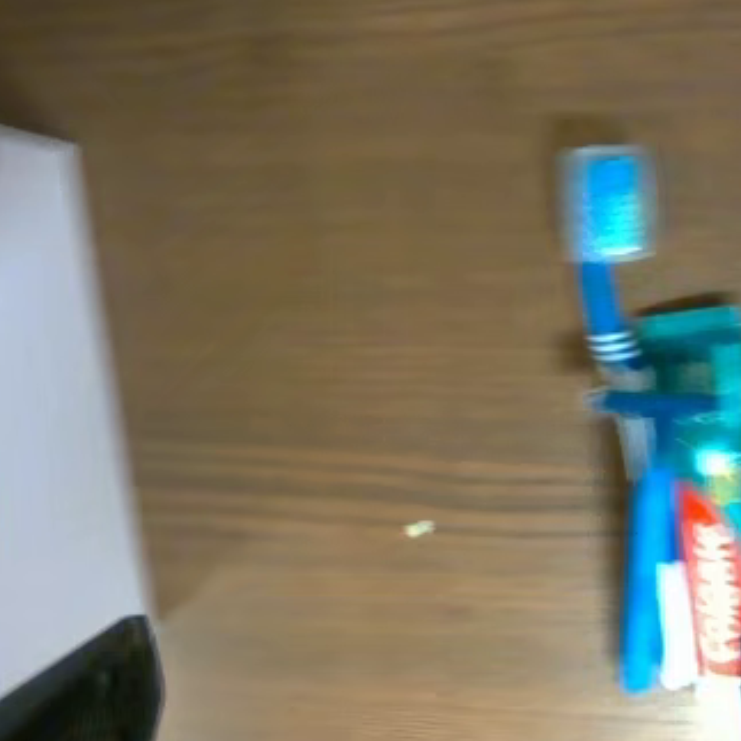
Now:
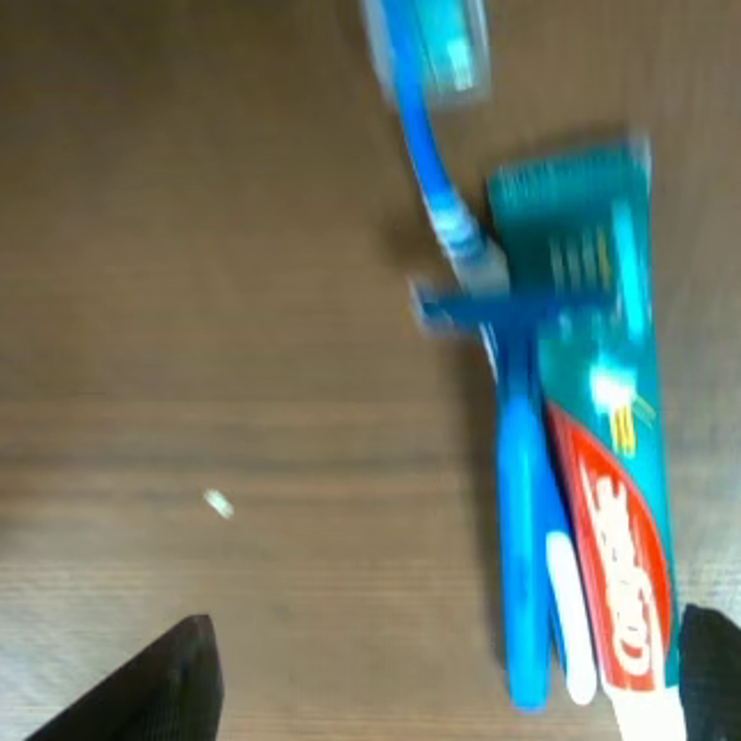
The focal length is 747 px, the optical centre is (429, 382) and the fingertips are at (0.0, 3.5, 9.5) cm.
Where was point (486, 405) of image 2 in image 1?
[624, 471]
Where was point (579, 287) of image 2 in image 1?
[701, 395]
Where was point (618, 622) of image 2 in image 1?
[711, 627]
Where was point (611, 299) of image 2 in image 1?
[727, 405]
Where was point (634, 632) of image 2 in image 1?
[726, 633]
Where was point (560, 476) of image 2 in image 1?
[677, 522]
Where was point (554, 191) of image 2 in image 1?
[690, 332]
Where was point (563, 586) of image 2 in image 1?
[670, 601]
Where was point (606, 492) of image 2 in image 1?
[710, 535]
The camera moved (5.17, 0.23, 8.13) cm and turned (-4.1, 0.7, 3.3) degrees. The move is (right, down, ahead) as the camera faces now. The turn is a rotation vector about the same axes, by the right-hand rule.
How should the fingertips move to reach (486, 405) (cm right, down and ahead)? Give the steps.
In image 1: (624, 471)
Lens distortion: small
Corrected for the turn = (624, 471) rotated by (4.1, -0.7, -3.3) degrees = (616, 406)
Shift in x = 616 − 486 = 130 px
Pixels from centre = 616 − 429 = 187 px
Depth = (focal length × move right − pixels from centre × move ahead) ÷ shift = (747 × 5.17 − 187 × 8.13) ÷ 130 = (3861.99 − 1520.31) ÷ 130 = 2341.68 ÷ 130 = 18.0 cm
Right of the camera = (x − centre x) × depth ÷ focal length = (486 − 429) × 18.0 ÷ 747 = 1.4 cm
Down from the camera = (y − centre y) × depth ÷ focal length = (405 − 382) × 18.0 ÷ 747 = 0.6 cm
From the fingertips = (right, down, depth) − fingertips = (1.4, 0.6, 18.0) − (0.0, 3.5, 9.5) = (1.4, -2.9, 8.5) cm
Is that point where the fingertips would close? no
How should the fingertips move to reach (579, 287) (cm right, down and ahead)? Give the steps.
In image 1: (701, 395)
Lens distortion: small
Corrected for the turn = (701, 395) rotated by (4.1, -0.7, -3.3) degrees = (690, 326)
Shift in x = 690 − 579 = 111 px
Pixels from centre = 690 − 429 = 261 px
Depth = (focal length × move right − pixels from centre × move ahead) ÷ shift = (747 × 5.17 − 261 × 8.13) ÷ 111 = (3861.99 − 2121.93) ÷ 111 = 1740.06 ÷ 111 = 15.7 cm
Right of the camera = (x − centre x) × depth ÷ focal length = (579 − 429) × 15.7 ÷ 747 = 3.2 cm
Down from the camera = (y − centre y) × depth ÷ focal length = (287 − 382) × 15.7 ÷ 747 = -2.0 cm
From the fingertips = (right, down, depth) − fingertips = (3.2, -2.0, 15.7) − (0.0, 3.5, 9.5) = (3.2, -5.5, 6.2) cm
Is that point where the fingertips would close? no
